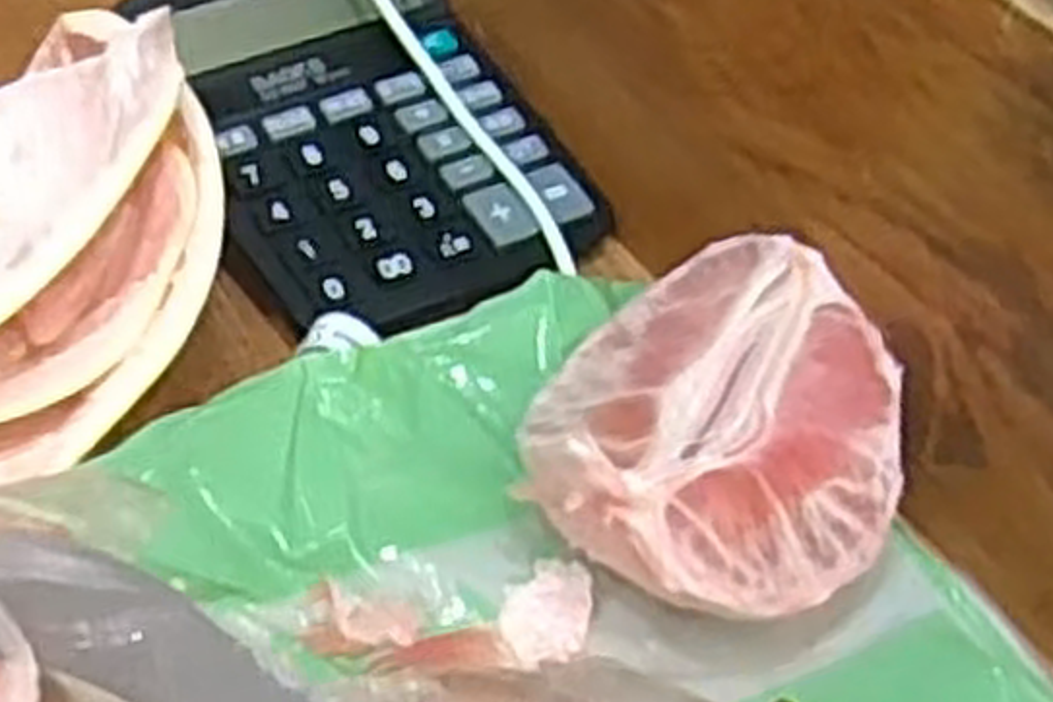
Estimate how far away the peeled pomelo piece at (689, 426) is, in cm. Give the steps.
Endpoints: (741, 234), (741, 620)
Physical size ≈ 10.3 cm
Apparent size = 620 − 234 = 386 px
Focal length ≈ 1520 px
Distance = focal length × physical size ÷ apparent size = 1520 × 10.3 ÷ 386 = 40.6 cm
